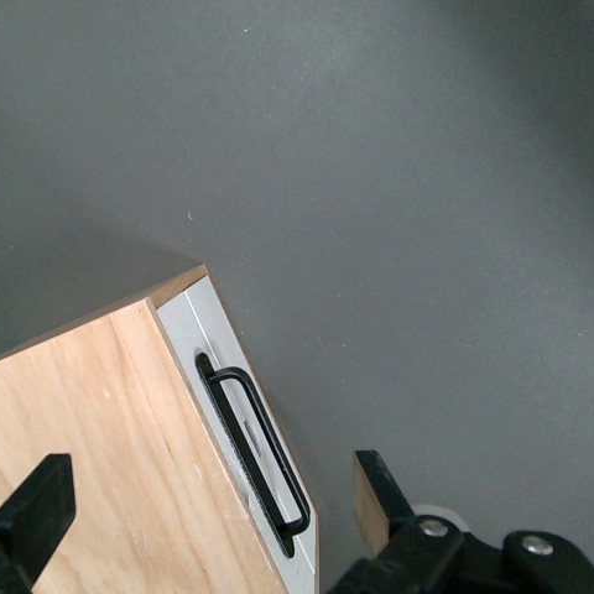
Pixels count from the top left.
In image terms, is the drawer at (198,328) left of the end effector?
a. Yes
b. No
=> a
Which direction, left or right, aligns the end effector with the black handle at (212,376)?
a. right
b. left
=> b
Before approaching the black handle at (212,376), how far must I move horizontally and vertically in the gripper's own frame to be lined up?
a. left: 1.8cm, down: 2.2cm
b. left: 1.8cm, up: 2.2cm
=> a
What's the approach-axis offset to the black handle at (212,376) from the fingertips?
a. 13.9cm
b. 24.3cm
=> b
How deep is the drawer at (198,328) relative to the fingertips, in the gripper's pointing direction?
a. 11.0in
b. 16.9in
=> a
